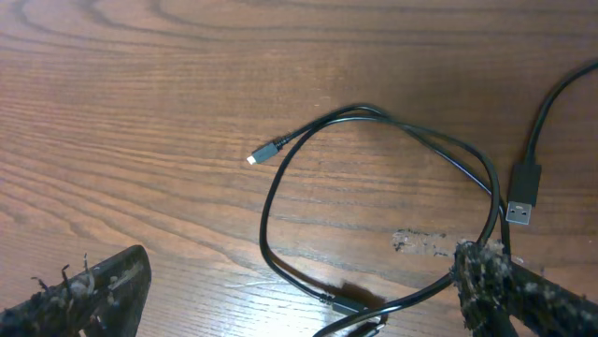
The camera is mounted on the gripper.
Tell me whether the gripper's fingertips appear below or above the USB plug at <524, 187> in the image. In the image, the gripper's fingertips are below the USB plug at <524, 187>.
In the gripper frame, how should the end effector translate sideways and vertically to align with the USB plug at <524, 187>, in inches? Shift 5.8 inches right and 0.8 inches down.
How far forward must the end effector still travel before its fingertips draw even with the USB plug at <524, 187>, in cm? Around 9.9 centimeters forward.
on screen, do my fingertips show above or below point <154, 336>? In the camera image, the fingertips are above point <154, 336>.
